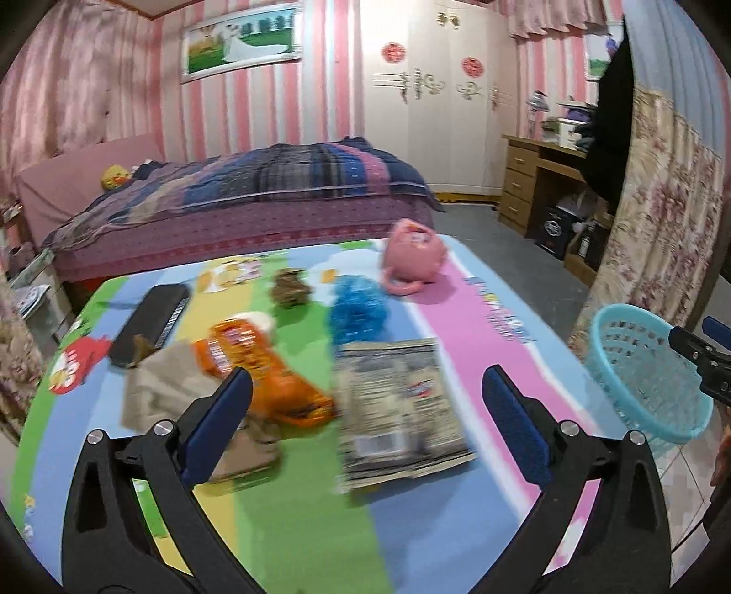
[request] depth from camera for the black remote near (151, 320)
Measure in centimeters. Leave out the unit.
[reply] 28.8
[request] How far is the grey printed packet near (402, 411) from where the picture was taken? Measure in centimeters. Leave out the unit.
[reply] 20.4
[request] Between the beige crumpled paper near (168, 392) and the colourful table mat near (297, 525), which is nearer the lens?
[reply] colourful table mat
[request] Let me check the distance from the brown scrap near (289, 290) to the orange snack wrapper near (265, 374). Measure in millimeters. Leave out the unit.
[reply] 120
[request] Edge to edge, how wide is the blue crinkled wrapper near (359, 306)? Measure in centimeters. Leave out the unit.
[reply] 6.3
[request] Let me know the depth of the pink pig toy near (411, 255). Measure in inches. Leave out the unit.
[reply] 13.7
